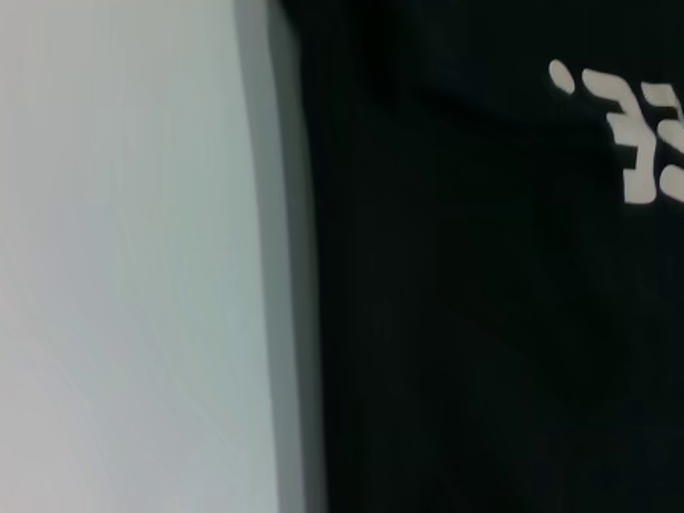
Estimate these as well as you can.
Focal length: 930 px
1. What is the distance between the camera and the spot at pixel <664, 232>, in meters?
Maybe 0.350 meters.
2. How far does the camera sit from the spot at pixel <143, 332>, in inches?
7.4 inches from the camera.
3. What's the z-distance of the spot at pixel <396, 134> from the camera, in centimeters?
About 25.3 centimeters.
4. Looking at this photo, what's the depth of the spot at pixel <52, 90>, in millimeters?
Looks like 191 millimeters.
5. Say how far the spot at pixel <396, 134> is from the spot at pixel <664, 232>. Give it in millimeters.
My estimate is 145 millimeters.
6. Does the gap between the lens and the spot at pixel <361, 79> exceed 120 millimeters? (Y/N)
Y
